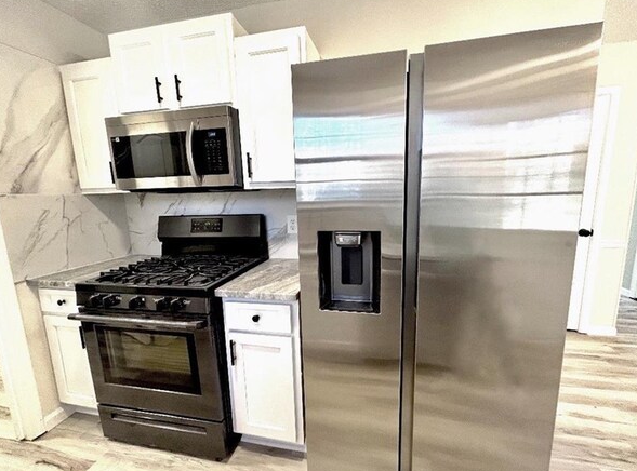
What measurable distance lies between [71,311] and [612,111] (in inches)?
167

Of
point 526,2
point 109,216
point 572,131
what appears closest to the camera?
point 572,131

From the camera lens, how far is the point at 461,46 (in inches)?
40.7

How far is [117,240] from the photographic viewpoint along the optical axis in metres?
2.39

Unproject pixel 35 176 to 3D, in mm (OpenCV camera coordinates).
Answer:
(-1674, -347, 1896)

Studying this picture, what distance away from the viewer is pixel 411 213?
3.87ft

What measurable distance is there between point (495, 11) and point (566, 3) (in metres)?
0.34

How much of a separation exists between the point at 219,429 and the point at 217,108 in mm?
1690

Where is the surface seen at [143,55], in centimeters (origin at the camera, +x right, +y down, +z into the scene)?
(-97, -100, 178)

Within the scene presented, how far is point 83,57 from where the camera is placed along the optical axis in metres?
2.18

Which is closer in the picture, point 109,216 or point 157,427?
point 157,427

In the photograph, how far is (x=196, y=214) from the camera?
2.29 m

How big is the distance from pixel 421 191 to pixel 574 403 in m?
2.04

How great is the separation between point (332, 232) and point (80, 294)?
1431 millimetres

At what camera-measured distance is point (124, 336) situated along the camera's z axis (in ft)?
5.53

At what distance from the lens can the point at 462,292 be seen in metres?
1.15

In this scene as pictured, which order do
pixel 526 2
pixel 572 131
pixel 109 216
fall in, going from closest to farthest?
pixel 572 131, pixel 526 2, pixel 109 216

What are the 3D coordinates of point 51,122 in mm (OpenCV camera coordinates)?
(-1637, -692, 1971)

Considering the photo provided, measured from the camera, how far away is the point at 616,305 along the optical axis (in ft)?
9.32

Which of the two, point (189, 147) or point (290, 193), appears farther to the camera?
point (290, 193)

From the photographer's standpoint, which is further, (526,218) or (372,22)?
(372,22)

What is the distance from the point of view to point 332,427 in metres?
1.39

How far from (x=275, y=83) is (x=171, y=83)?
1.95 ft
